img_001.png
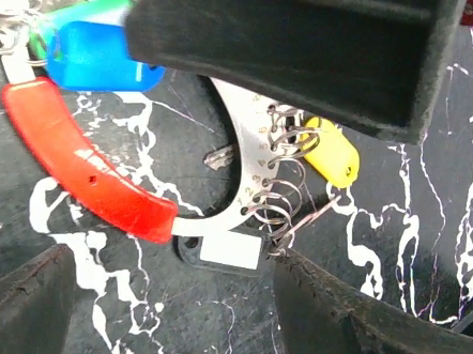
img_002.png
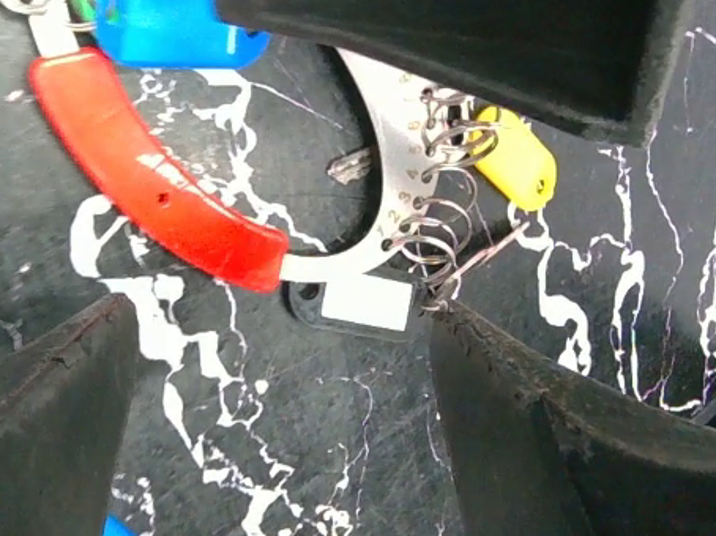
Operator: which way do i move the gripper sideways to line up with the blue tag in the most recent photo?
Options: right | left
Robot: left
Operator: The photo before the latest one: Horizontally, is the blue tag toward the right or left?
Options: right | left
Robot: left
